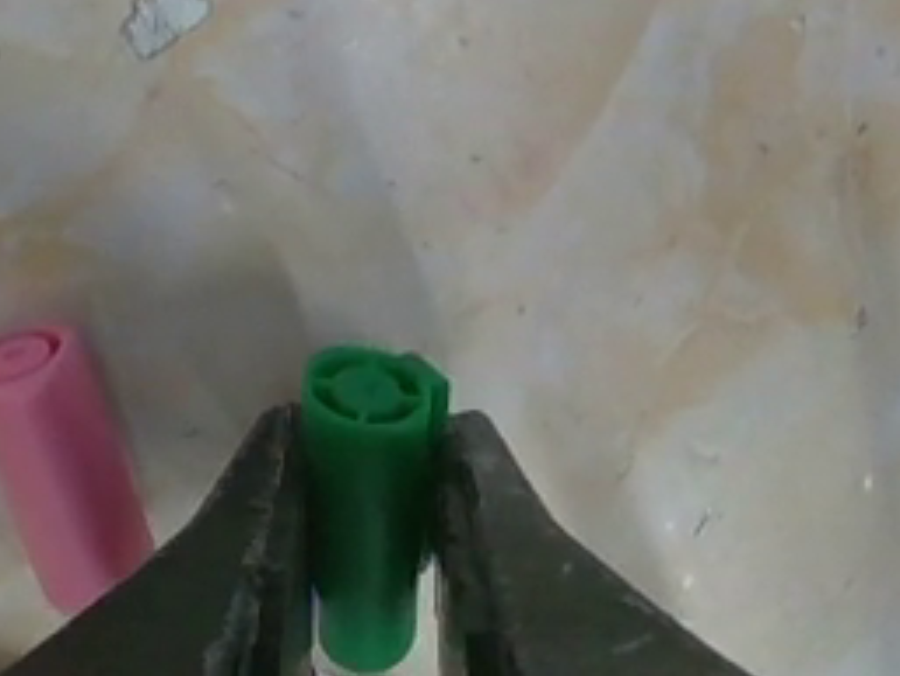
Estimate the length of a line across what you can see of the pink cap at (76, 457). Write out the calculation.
True size ≈ 1.3 cm
Edges: (0, 489), (120, 440)
Size in pixels = √((120 − 0)² + (489 − 440)²) = 130 px
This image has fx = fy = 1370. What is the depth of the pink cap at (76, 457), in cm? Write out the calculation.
Depth = focal length × true size / size in pixels = 1370 × 1.3 / 130 = 13.7 cm
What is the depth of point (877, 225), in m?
0.171
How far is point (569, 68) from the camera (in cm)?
14.6
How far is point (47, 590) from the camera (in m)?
0.142
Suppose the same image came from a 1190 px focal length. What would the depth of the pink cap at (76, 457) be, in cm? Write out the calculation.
Depth = focal length × true size / size in pixels = 1190 × 1.3 / 130 = 11.9 cm
